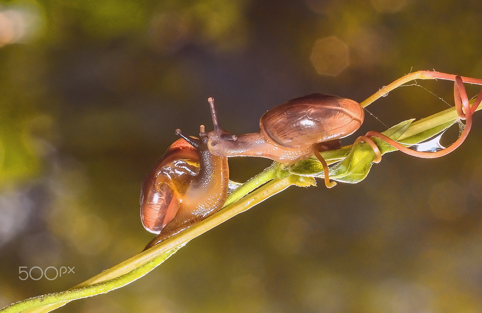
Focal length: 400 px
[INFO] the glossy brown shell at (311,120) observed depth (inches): 2.1
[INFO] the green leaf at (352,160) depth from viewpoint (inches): 1.9
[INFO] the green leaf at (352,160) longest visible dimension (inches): 0.6
